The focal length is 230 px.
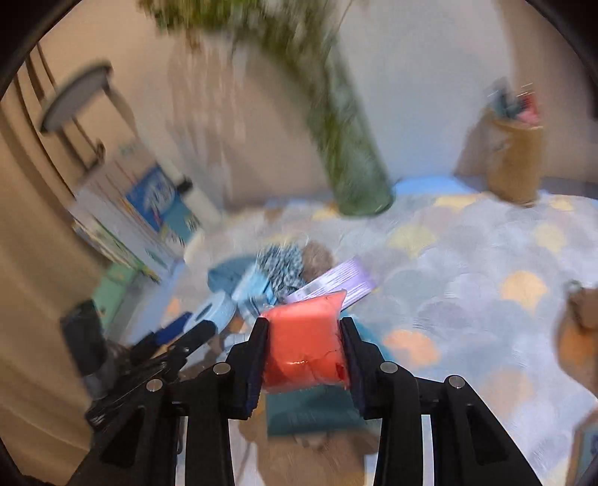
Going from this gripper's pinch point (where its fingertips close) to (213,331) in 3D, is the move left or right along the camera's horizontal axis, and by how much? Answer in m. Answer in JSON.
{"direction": "left", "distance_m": 0.088}

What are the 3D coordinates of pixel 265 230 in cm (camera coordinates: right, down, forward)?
(-6.1, -5.8, 39.0)

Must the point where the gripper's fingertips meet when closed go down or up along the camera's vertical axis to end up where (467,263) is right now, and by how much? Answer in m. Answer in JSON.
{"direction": "up", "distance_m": 0.038}

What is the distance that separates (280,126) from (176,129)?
23.4 cm

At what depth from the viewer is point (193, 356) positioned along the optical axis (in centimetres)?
27.9

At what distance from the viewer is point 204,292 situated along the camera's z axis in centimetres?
35.6

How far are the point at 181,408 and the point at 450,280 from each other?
0.241 metres

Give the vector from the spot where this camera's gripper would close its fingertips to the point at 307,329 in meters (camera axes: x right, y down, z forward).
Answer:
(0.002, -0.004, -0.017)

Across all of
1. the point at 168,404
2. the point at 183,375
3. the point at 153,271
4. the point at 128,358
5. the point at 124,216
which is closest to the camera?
the point at 168,404

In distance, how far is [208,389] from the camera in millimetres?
65

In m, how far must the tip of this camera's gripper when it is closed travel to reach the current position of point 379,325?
0.111

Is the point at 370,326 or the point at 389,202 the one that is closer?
the point at 370,326

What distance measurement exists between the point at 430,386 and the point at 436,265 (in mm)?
185

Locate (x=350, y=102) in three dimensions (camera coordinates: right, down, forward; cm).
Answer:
(5.9, -19.3, 22.2)

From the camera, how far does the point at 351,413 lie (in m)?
0.164

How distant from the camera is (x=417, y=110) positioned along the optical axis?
0.241 m

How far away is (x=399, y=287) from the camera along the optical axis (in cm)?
22.3

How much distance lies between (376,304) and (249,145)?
13.57 inches

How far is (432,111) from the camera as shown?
233mm

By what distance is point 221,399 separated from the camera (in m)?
0.064

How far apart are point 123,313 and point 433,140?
68.0 cm

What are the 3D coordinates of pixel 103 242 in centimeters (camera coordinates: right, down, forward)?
(-46.4, -5.4, 39.2)

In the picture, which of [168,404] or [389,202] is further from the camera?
[389,202]

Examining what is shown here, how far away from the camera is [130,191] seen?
35.5 centimetres

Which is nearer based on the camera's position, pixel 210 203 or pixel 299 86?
pixel 299 86

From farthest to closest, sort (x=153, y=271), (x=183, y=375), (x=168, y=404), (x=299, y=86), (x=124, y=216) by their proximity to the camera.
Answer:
1. (x=153, y=271)
2. (x=124, y=216)
3. (x=183, y=375)
4. (x=299, y=86)
5. (x=168, y=404)

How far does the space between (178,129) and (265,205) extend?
25.8cm
